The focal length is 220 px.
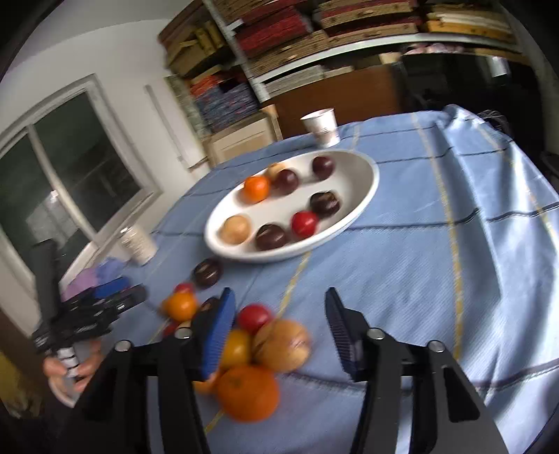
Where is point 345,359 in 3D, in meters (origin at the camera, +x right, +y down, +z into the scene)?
(0.026, 0.049, 0.074)

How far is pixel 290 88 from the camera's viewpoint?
1149 millimetres

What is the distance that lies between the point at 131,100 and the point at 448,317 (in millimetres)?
1846

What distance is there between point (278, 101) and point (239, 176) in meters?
0.973

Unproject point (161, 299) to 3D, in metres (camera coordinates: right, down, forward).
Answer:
(-0.187, 0.096, 0.292)

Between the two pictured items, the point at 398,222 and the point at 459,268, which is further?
the point at 398,222

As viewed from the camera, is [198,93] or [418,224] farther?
[198,93]

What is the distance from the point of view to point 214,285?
0.860ft

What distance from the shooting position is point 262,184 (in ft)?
1.144

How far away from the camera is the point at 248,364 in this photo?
0.473 feet

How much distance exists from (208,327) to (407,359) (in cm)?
8.3

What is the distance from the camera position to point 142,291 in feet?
0.628

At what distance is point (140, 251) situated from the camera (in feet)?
1.312

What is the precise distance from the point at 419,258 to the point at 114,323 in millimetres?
486

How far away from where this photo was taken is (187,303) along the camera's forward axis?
0.726 feet

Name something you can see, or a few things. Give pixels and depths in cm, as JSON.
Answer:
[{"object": "tan fruit", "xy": [283, 346], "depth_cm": 13.6}, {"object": "orange", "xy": [250, 393], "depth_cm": 11.2}]

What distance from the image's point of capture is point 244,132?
4.518 feet

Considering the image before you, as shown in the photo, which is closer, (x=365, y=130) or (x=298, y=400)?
(x=298, y=400)
